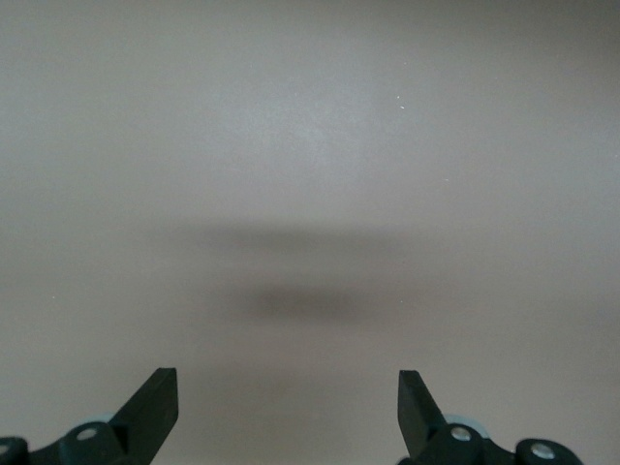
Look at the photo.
Seen from the camera, the point at (x=542, y=356) lies at a depth of 486 mm.
In camera coordinates, the point at (x=70, y=437) has a depth of 92 mm.
The photo places the point at (x=257, y=28) at a depth of 420 mm.
